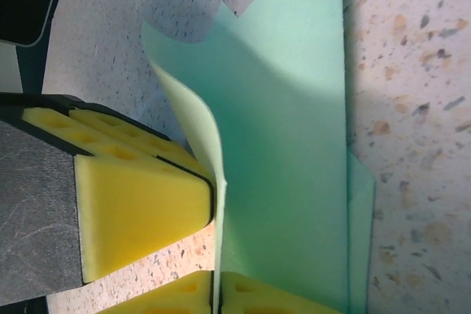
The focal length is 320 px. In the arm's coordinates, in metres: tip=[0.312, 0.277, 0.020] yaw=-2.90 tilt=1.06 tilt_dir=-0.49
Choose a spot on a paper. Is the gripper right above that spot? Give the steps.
Paper: pixel (292, 133)
Going straight down, the gripper lands at: (250, 282)
Gap right in the image ≈ 0.021 m
Gap up in the image ≈ 0.043 m
Image right, in the arm's axes = (cos(yaw), sin(yaw)) = (cos(-2.90), sin(-2.90)) = (-0.971, -0.239)
Image up, in the arm's axes = (-sin(yaw), cos(yaw)) = (0.239, -0.971)
Move = gap right × image right + gap up × image up = 0.021 × (-0.971, -0.239) + 0.043 × (0.239, -0.971) = (-0.010, -0.047) m
New position = tip + move = (0.312, 0.277) + (-0.010, -0.047) = (0.302, 0.230) m
Distance to move = √((-0.010)² + (-0.047)²) = 0.048 m
Lined up (within 0.02 m)? 0.048 ≥ 0.02, so no
